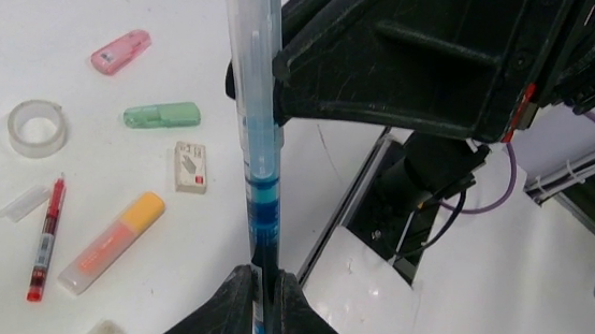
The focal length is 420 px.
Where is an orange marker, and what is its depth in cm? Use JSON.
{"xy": [112, 243], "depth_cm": 37.5}
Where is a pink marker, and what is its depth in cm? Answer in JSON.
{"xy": [120, 52], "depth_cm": 46.8}
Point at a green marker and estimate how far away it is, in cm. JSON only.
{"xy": [161, 114], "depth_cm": 45.9}
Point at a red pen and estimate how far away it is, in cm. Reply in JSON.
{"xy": [45, 238], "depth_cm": 35.8}
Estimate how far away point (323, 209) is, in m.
0.525
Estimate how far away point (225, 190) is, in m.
0.469
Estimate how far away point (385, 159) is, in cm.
59.5
